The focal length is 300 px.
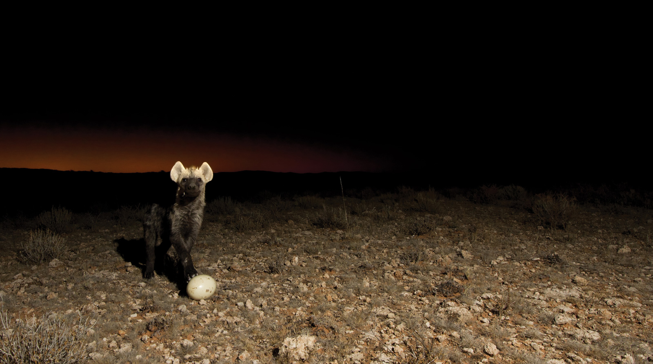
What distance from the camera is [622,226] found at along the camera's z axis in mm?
8266

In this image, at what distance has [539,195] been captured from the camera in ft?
39.4

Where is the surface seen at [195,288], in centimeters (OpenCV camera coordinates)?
(-178, 145, 410)

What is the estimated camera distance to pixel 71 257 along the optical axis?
19.7ft

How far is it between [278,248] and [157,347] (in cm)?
359

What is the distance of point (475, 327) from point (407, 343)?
37.5 inches

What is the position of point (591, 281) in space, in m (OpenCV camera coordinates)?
(4.31, 1.62, 4.90)

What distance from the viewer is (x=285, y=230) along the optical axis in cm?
835

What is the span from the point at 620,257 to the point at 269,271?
685 cm

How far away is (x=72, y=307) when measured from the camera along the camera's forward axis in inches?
157

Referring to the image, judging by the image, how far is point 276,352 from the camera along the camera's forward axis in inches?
123

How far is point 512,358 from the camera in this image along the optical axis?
3057 mm

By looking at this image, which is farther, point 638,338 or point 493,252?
point 493,252

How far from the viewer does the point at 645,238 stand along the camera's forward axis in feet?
23.6

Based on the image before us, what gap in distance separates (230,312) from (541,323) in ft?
12.7

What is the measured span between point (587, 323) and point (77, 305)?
21.3ft

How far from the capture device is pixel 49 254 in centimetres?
574

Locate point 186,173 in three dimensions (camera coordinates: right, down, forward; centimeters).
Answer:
(-216, -13, 467)

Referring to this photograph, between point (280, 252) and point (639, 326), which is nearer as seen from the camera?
point (639, 326)

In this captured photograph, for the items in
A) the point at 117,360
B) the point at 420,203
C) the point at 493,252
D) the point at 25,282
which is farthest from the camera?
the point at 420,203

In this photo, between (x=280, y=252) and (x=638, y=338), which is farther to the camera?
(x=280, y=252)

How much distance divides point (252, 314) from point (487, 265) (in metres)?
4.31

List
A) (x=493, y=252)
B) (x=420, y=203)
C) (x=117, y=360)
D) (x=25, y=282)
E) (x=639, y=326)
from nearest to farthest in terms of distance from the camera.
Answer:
(x=117, y=360), (x=639, y=326), (x=25, y=282), (x=493, y=252), (x=420, y=203)
